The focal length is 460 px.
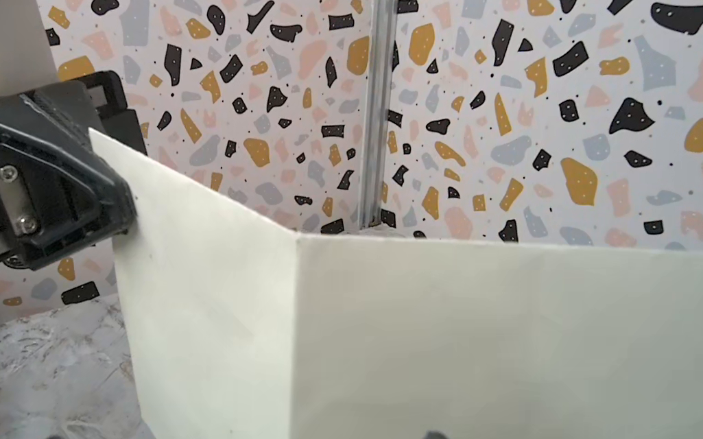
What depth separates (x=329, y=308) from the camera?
0.332 ft

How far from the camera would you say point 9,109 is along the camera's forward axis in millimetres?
149

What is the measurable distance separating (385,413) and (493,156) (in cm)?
69.6

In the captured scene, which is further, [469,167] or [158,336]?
[469,167]

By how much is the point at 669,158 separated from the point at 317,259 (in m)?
0.62

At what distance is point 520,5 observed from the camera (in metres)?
0.70

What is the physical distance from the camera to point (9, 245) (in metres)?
0.17

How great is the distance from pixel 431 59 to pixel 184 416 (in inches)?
30.09

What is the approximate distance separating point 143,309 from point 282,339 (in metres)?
0.08

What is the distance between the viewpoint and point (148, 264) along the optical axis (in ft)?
0.46

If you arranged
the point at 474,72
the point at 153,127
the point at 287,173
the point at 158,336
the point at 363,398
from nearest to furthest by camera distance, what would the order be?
the point at 363,398
the point at 158,336
the point at 153,127
the point at 474,72
the point at 287,173

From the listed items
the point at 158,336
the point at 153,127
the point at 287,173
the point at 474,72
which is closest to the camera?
the point at 158,336

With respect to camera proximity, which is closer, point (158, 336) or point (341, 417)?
point (341, 417)

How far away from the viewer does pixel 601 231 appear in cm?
67.9

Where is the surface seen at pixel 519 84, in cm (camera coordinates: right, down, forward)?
(22.6, -18.1, 71.9)

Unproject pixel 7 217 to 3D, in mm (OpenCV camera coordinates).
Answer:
(-137, 0, 159)

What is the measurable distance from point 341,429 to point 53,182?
5.37 inches

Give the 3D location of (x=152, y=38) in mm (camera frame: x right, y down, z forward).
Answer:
(-304, -260, 649)

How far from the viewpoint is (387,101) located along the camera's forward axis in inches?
36.23

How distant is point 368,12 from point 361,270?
84.0 cm

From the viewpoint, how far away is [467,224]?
83.7 cm

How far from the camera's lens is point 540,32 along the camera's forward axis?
26.96 inches
